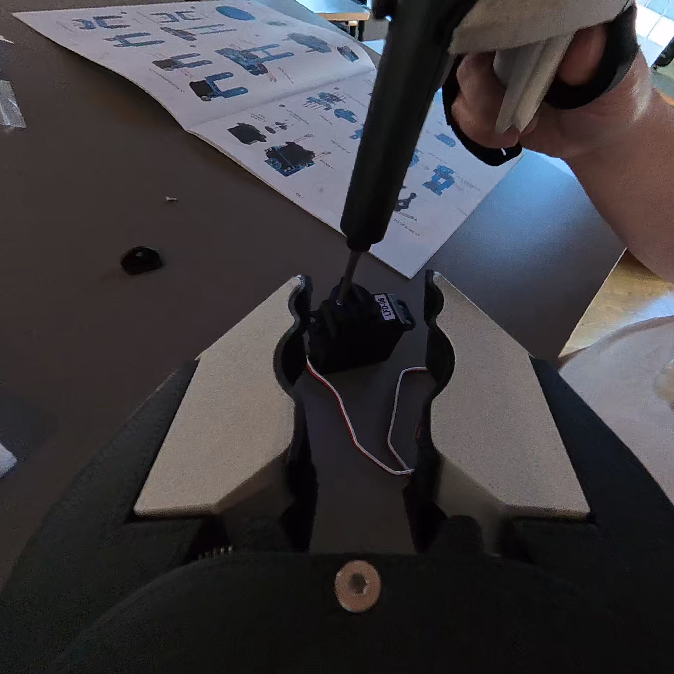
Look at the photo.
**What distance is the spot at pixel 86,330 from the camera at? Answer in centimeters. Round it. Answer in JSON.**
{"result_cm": 20}

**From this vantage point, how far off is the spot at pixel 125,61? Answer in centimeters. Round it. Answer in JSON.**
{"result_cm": 32}

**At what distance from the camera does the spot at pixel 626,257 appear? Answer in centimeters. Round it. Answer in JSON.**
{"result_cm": 222}

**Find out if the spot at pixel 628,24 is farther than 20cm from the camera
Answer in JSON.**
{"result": false}

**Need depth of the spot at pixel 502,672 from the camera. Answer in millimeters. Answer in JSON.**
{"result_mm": 44}

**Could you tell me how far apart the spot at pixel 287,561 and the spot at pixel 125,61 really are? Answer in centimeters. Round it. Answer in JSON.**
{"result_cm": 41}

